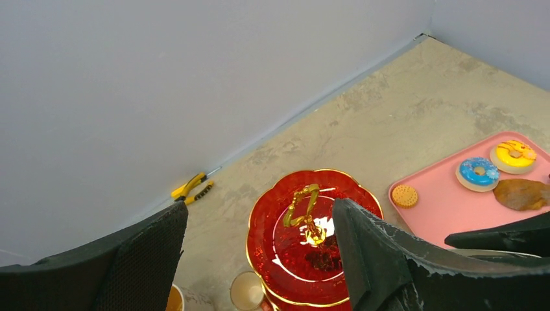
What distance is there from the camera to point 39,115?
1.500 feet

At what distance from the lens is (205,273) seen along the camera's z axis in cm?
56.9

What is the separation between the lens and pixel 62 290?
0.063m

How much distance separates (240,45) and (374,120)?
1.181ft

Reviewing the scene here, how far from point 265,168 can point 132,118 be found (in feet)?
1.002

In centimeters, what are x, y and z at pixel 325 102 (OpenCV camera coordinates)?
(12.5, -15.2, 75.4)

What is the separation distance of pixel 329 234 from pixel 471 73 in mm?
634

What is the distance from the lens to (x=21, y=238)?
0.575m

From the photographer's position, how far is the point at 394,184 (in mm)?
567

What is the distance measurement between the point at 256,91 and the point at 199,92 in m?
0.136

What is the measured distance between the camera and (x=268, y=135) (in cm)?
73.5

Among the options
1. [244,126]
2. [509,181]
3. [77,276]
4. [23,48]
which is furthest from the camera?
[244,126]

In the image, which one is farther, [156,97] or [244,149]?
[244,149]

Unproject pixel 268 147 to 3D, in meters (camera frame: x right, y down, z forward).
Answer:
(-0.028, -0.027, 0.710)

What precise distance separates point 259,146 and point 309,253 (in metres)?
0.434

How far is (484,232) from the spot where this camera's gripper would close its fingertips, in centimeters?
23.6

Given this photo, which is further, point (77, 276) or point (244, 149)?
point (244, 149)

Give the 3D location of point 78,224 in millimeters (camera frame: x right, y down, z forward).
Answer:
(-455, 151, 626)

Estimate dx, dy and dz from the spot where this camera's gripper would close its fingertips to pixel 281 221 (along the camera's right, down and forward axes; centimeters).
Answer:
(1.1, 5.2, 19.0)

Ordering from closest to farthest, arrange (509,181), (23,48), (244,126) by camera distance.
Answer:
1. (23,48)
2. (509,181)
3. (244,126)

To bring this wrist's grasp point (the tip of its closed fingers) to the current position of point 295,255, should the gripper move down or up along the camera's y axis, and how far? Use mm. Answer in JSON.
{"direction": "down", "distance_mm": 85}

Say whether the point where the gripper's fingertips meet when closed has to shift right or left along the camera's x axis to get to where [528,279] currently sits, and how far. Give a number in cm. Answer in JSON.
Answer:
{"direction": "right", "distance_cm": 4.5}

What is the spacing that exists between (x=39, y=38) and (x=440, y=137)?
745 millimetres

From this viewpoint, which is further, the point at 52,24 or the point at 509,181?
the point at 509,181

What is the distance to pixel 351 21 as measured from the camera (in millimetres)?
669

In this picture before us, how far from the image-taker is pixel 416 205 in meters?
0.541

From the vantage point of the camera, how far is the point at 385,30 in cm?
74.4
